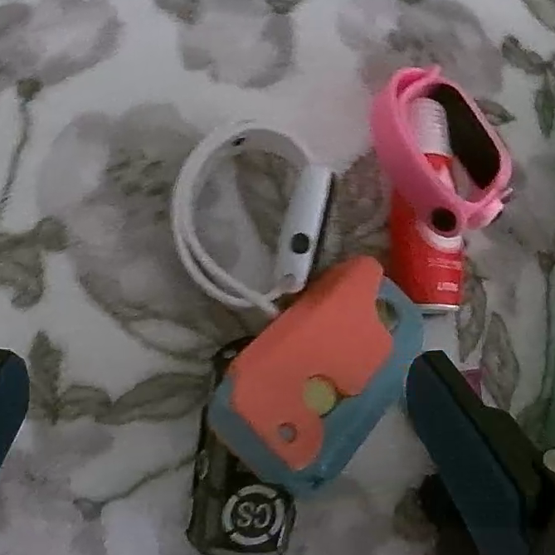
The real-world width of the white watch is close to 0.05 meters.
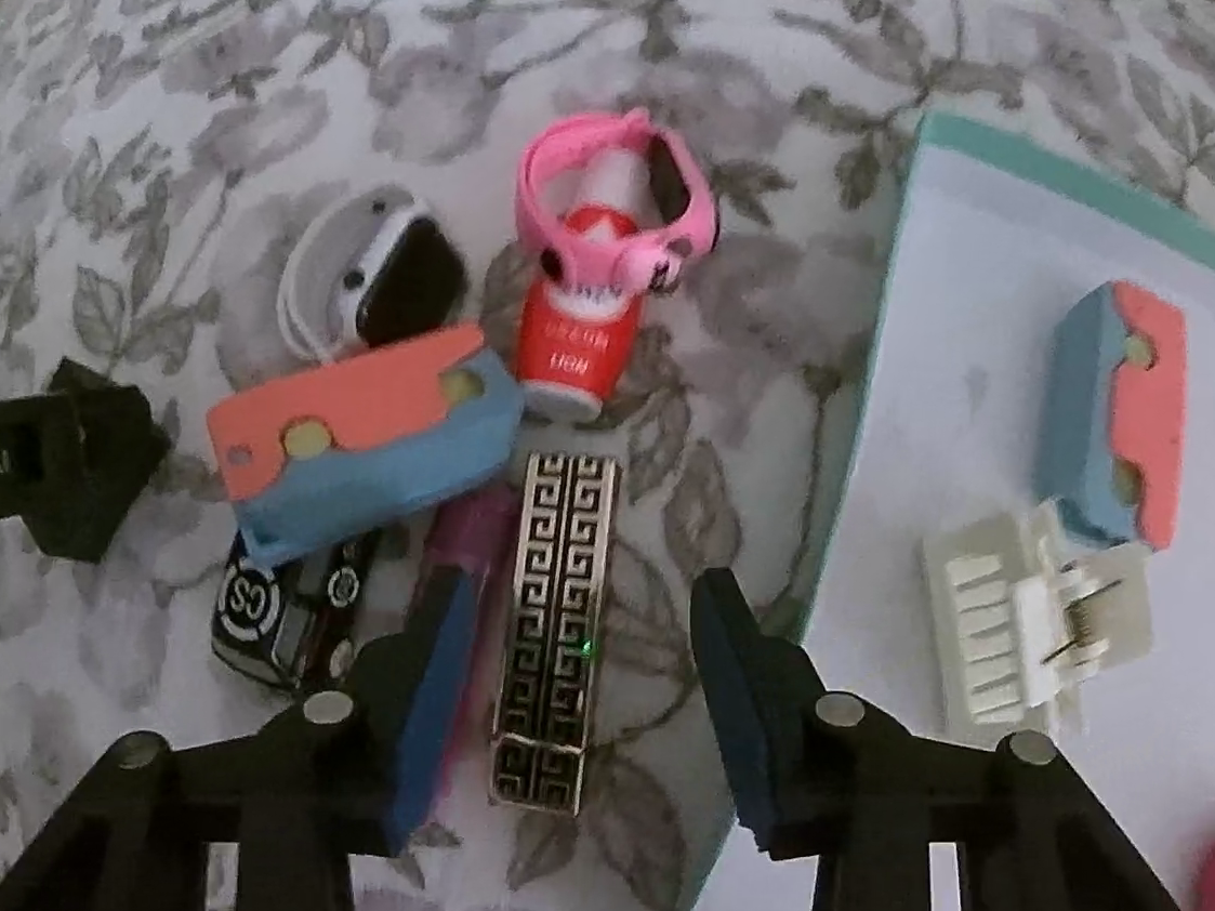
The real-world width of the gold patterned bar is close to 0.02 meters.
